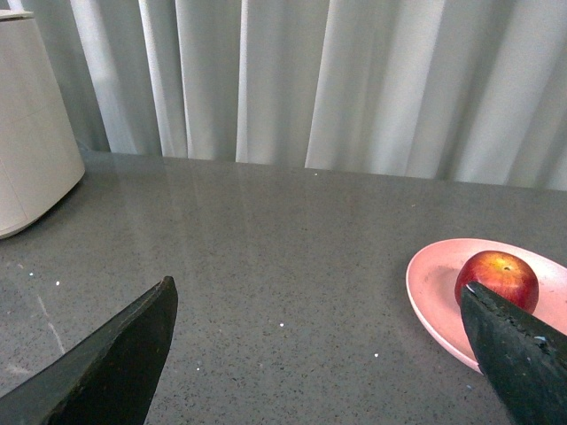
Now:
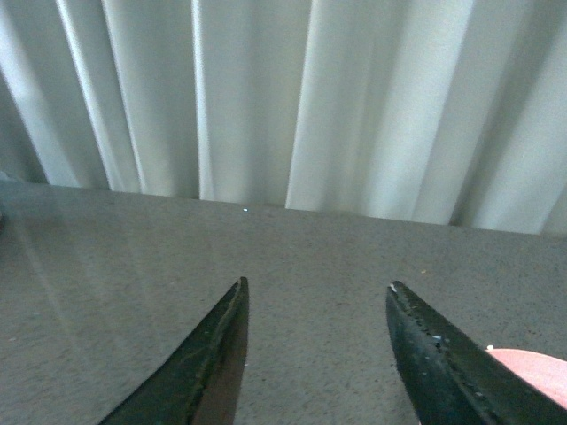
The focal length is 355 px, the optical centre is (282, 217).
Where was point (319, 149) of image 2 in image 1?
[332, 117]
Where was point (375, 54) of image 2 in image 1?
[375, 43]
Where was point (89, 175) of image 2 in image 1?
[145, 144]
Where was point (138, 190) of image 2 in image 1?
[186, 154]
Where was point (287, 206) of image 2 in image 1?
[306, 166]
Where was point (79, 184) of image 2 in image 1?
[136, 152]
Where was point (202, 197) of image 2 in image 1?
[237, 160]
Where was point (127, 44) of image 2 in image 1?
[189, 36]
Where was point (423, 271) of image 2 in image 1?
[413, 205]
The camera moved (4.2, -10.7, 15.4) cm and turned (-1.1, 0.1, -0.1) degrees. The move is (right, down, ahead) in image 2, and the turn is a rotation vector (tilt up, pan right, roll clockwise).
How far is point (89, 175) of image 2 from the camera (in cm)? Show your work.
Same point in image 1: (145, 144)
Lens distortion: small
Corrected for the turn = (145, 144) rotated by (1.1, -0.1, 0.1) degrees = (144, 137)
Shift in x = 144 - 89 = 55 px
Pixels from centre = 144 - 282 = -138 px
Depth = (focal length * move right - pixels from centre * move ahead) / shift = (355 * 4.2 - (-138) * 15.4) / 55 = (1491 - (-2125.2)) / 55 = 3616.2 / 55 = 65.7 cm
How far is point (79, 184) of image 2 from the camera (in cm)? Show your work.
Same point in image 1: (136, 152)
Lens distortion: small
Corrected for the turn = (136, 152) rotated by (1.1, -0.1, 0.1) degrees = (135, 145)
Shift in x = 135 - 79 = 56 px
Pixels from centre = 135 - 282 = -147 px
Depth = (focal length * move right - pixels from centre * move ahead) / shift = (355 * 4.2 - (-147) * 15.4) / 56 = (1491 - (-2263.8)) / 56 = 3754.8 / 56 = 67.0 cm
